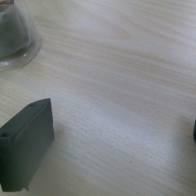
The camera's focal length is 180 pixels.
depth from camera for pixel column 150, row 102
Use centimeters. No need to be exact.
approx. 12 centimeters
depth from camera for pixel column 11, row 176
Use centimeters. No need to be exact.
approx. 7 centimeters
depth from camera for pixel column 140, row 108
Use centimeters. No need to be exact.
approx. 12 centimeters
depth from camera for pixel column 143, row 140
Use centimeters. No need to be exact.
approx. 11 centimeters
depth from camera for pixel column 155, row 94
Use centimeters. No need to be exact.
approx. 12 centimeters
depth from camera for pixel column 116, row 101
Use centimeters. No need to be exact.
approx. 12 centimeters
